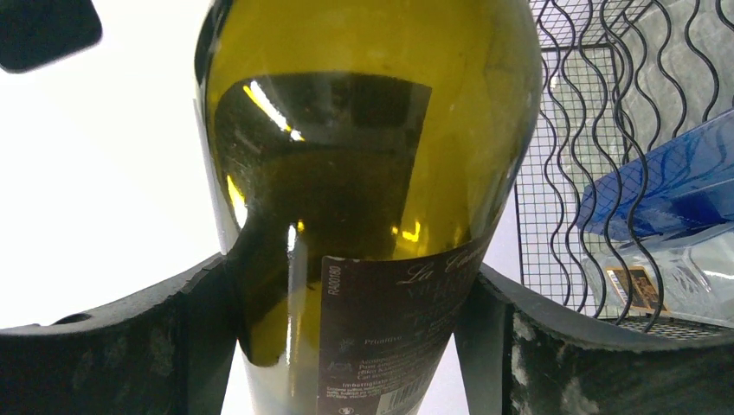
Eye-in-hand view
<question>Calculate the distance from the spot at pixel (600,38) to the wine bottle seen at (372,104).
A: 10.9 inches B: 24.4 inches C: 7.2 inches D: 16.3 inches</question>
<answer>B: 24.4 inches</answer>
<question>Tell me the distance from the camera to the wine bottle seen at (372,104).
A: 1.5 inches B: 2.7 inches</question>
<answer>B: 2.7 inches</answer>
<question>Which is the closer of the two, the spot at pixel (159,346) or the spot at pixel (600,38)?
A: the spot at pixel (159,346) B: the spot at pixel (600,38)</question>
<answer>A: the spot at pixel (159,346)</answer>
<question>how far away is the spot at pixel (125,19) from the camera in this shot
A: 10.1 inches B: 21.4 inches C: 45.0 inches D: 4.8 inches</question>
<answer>B: 21.4 inches</answer>
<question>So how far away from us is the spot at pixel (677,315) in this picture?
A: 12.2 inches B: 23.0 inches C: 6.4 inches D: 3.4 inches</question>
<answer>A: 12.2 inches</answer>
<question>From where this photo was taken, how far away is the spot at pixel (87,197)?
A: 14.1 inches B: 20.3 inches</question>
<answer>B: 20.3 inches</answer>
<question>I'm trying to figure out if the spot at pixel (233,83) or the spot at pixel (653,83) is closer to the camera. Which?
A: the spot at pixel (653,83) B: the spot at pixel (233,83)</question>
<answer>B: the spot at pixel (233,83)</answer>
